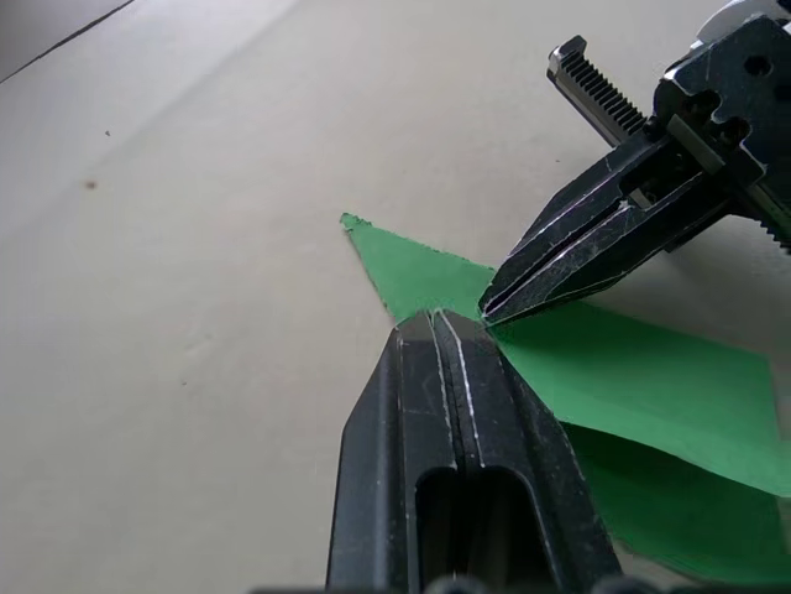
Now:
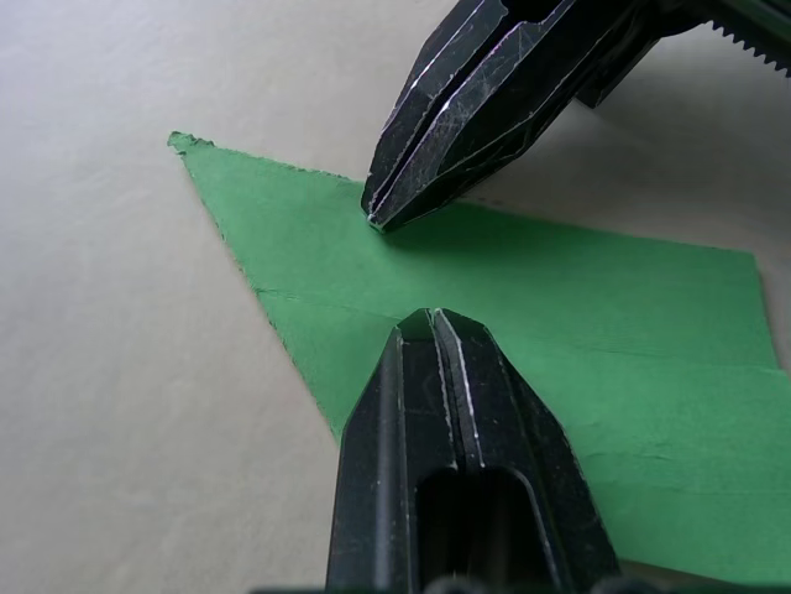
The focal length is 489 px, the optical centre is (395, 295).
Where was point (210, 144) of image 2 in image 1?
[369, 224]
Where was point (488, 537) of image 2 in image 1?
on the gripper
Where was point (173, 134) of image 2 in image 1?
[344, 214]
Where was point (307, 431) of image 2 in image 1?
hidden
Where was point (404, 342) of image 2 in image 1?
on the gripper
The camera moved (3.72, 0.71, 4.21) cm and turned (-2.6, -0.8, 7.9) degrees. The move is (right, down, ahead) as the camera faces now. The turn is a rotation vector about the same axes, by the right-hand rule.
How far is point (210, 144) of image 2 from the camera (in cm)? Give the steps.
Match in image 1: (369, 224)
Lens distortion: small
With the camera's turn undone = (369, 224) rotated by (2.6, 0.8, -7.9) degrees = (365, 205)
Shift in x = 365 - 210 = 155 px
Pixels from centre = 365 - 395 = -30 px
Depth = (focal length · move right - pixels from centre · move ahead) / shift = (489 · 3.72 - (-30) · 4.21) / 155 = (1819.08 - (-126.3)) / 155 = 1945.38 / 155 = 12.6 cm
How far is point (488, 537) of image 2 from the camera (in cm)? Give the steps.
Match in image 1: it moves with the camera, so can't triangulate
Estimated depth ≈ 5.8 cm
